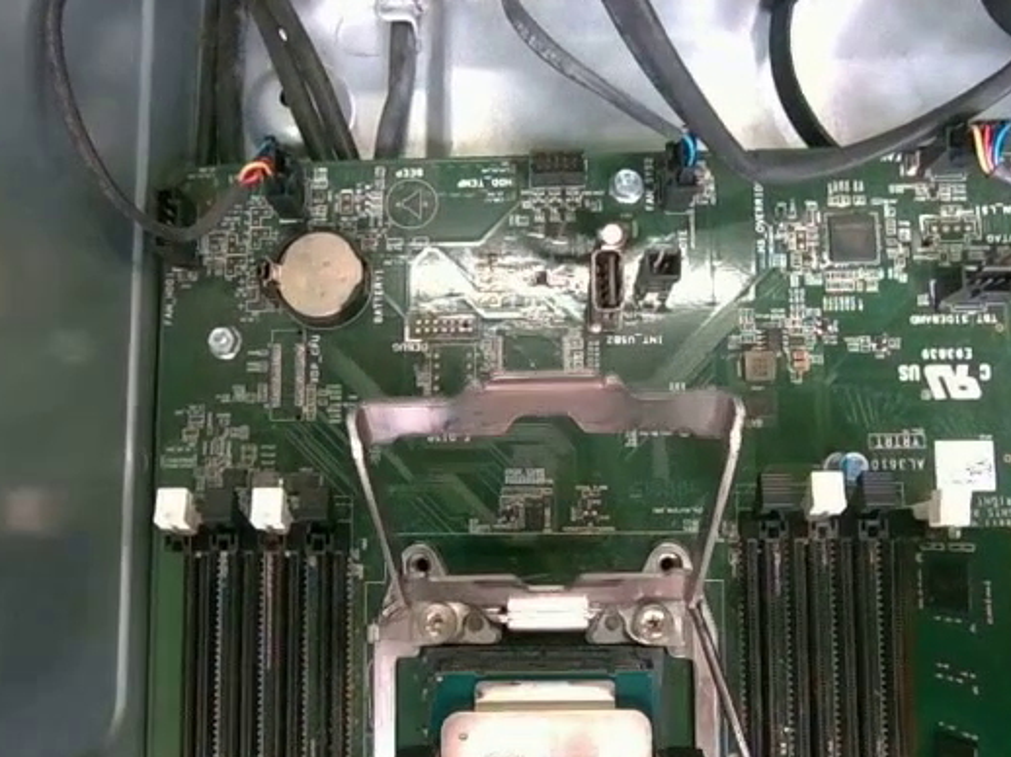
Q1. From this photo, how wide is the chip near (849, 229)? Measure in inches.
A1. 0.4 in

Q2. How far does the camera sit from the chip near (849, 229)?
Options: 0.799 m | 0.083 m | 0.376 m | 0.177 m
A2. 0.177 m

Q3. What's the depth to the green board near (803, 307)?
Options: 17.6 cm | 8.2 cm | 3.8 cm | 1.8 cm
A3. 17.6 cm

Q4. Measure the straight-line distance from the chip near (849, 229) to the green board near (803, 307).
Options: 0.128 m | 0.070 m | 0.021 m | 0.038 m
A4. 0.021 m

